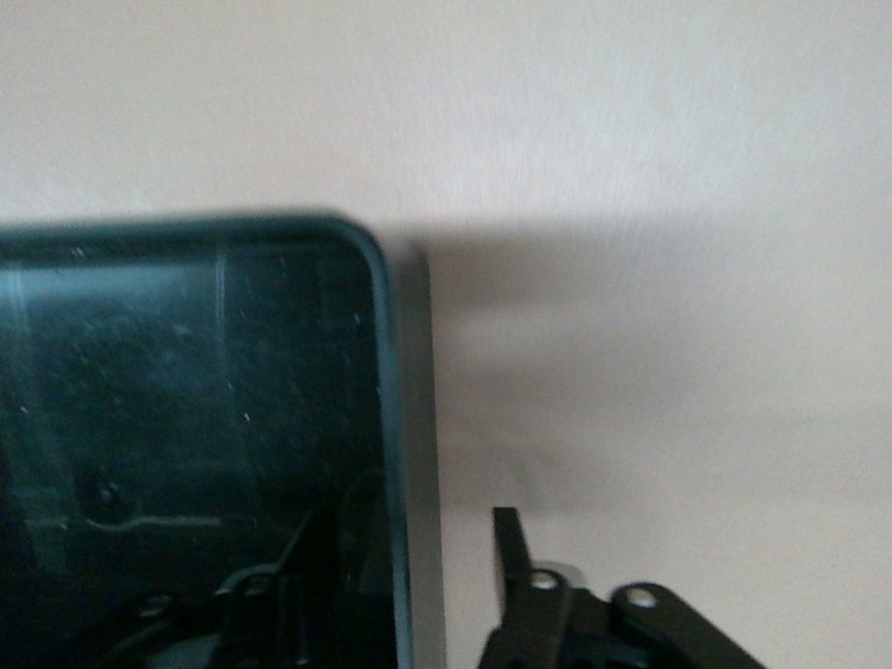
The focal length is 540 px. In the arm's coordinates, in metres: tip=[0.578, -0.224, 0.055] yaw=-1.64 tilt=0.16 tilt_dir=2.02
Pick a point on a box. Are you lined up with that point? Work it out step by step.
Box: pixel (183, 418)
Where the gripper would land: (414, 532)
Error right in the picture ~ -0.097 m
Error up in the picture ~ 0.020 m
Picture right, in the arm's axes = (cos(yaw), sin(yaw)) = (cos(-1.64), sin(-1.64)) = (-0.069, -0.998)
Picture up, in the arm's axes = (-sin(yaw), cos(yaw)) = (0.998, -0.069)
Move = error right * picture right + error up * picture up = -0.097 * (-0.069, -0.998) + 0.020 * (0.998, -0.069) = (0.027, 0.095) m
Target = tip + move = (0.578, -0.224) + (0.027, 0.095) = (0.605, -0.129) m
Length of the move = sqrt(0.027**2 + 0.095**2) = 0.099 m
Lined up (within 0.02 m)? 0.099 >= 0.02, so no
